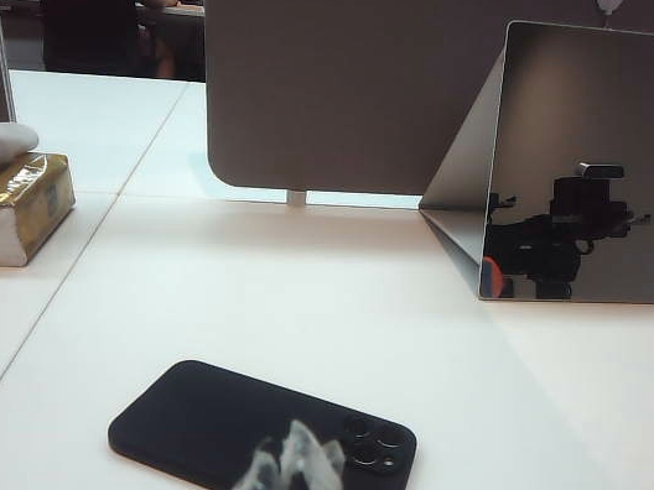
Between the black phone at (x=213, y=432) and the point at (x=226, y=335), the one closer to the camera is the black phone at (x=213, y=432).
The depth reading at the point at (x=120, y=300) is 44.6 cm.
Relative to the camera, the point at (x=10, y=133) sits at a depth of 51.6 cm.
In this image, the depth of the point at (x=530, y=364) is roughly 41.2 cm.
